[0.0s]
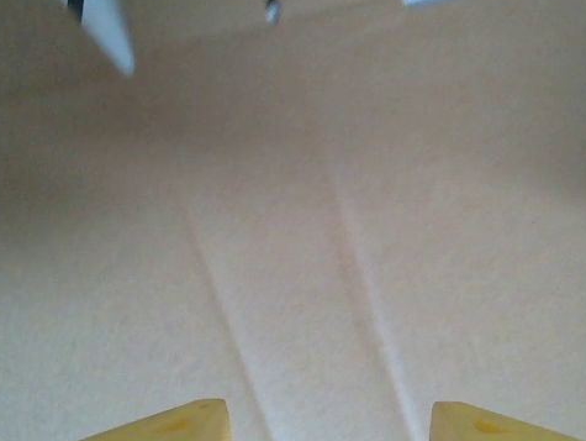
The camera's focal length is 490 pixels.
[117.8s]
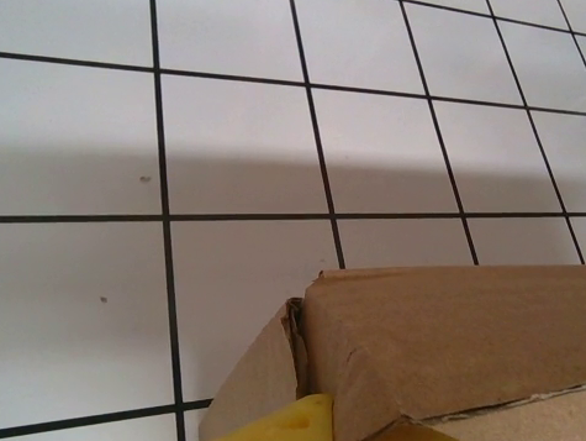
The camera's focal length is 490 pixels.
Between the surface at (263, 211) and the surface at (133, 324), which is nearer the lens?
the surface at (133, 324)
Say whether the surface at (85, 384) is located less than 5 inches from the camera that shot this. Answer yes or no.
no
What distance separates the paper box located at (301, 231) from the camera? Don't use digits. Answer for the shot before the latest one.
seven inches
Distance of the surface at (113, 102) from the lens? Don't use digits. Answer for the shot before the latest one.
six inches
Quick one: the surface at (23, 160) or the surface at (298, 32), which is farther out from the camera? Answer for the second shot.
the surface at (298, 32)
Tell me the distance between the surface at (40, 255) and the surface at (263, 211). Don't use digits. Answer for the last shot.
five inches
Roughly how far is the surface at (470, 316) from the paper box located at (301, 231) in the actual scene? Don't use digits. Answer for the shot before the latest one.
three inches
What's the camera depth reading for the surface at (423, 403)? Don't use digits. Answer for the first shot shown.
eight inches
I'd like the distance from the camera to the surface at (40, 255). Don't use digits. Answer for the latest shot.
ten inches
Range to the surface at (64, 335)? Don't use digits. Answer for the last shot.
nine inches
